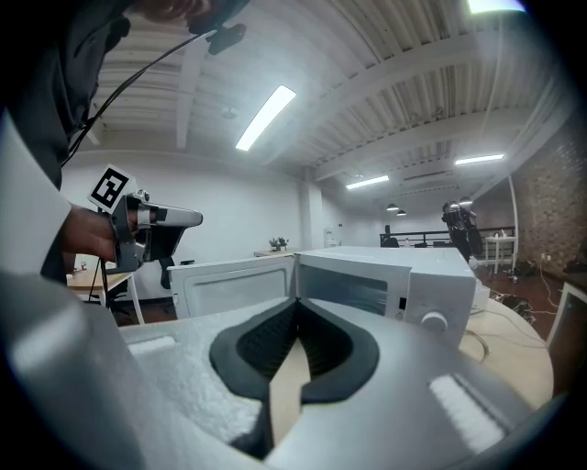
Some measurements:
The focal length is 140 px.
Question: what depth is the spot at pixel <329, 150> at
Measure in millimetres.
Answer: About 2800 mm.

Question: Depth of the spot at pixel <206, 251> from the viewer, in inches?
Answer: About 87.7 in.

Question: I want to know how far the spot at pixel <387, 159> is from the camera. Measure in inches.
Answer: About 116.6 in.

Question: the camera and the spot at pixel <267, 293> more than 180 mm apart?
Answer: Yes.

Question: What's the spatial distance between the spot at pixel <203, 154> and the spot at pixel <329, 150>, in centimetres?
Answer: About 261.0 cm.

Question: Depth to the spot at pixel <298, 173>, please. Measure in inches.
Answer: About 142.1 in.

